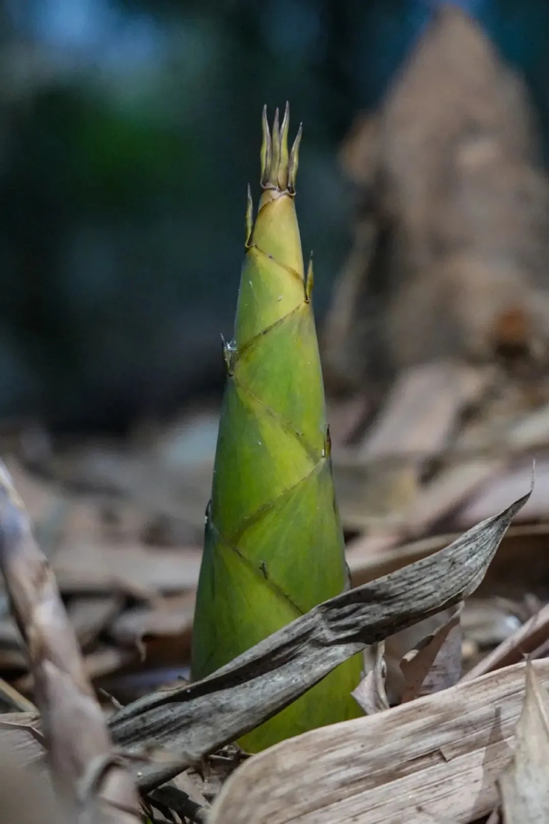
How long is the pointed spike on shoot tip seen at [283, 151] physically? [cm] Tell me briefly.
Around 2.8 centimetres, longest side.
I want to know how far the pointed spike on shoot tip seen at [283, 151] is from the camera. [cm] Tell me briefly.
It's 39.0 centimetres away.
